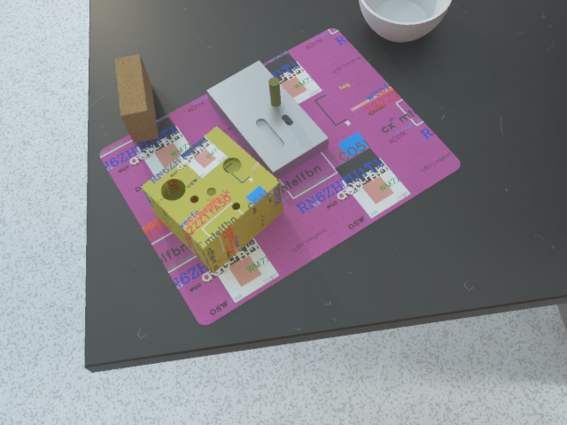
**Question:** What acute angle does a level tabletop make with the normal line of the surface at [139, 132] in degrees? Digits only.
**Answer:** 0

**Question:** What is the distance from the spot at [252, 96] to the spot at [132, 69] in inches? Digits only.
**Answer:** 5.9

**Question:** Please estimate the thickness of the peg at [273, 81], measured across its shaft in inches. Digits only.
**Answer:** 0.5

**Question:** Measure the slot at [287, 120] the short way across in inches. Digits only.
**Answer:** 0.3

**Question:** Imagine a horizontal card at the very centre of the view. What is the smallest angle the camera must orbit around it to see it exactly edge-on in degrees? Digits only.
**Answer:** 63

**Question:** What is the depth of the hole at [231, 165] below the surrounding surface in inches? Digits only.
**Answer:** 0.3

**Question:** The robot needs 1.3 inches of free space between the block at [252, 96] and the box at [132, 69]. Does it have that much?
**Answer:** yes

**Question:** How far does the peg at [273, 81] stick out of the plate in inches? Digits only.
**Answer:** 1.6

